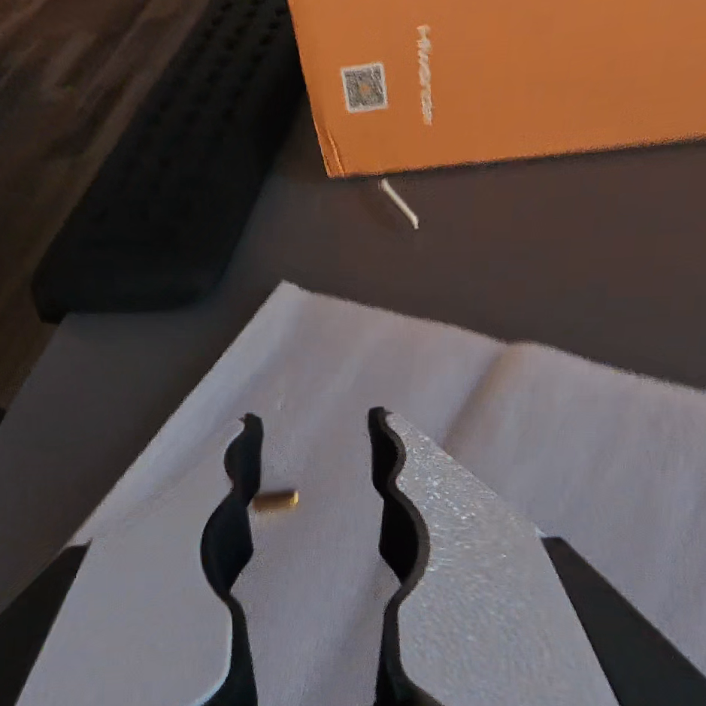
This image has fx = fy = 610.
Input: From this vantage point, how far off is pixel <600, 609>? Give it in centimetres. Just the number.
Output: 7.8
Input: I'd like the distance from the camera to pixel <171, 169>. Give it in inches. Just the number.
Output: 13.6
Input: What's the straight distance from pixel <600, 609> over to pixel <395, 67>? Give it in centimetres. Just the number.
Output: 27.5
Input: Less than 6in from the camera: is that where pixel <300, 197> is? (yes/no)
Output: no
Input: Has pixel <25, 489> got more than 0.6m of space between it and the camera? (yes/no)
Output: no
